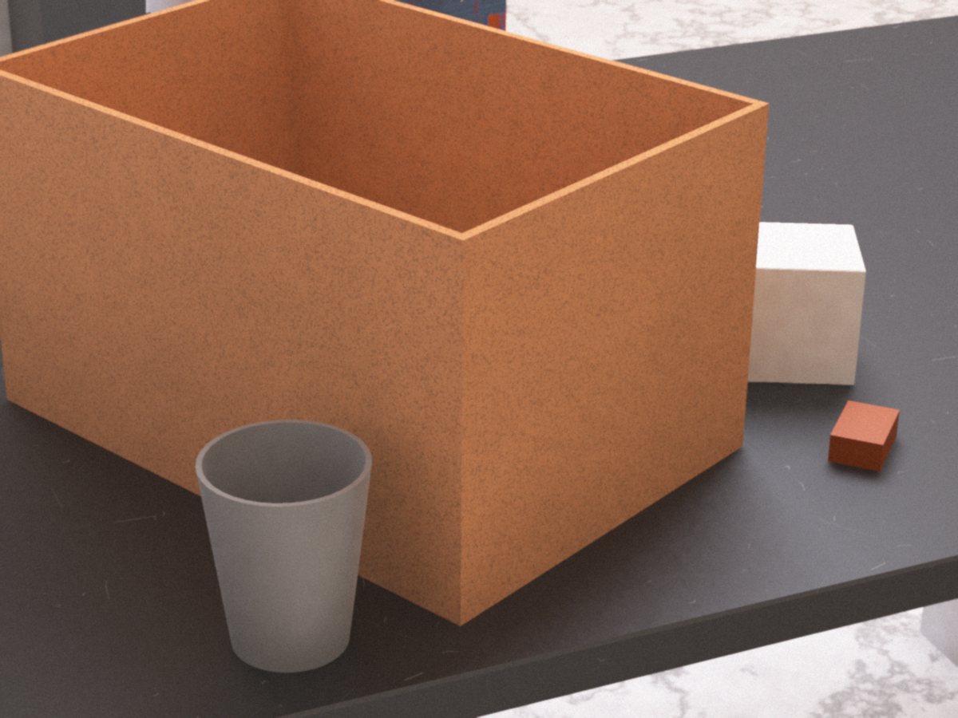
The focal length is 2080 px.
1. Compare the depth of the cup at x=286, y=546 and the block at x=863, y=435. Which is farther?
block
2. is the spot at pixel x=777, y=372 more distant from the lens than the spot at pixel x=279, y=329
yes
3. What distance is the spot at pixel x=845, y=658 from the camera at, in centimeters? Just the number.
237.3
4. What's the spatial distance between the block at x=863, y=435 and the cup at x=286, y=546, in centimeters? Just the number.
40.2
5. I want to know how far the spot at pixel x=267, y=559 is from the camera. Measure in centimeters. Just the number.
101.2
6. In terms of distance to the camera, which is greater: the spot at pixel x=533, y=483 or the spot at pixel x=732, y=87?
spot at pixel x=732, y=87
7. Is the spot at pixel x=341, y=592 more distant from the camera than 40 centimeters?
yes
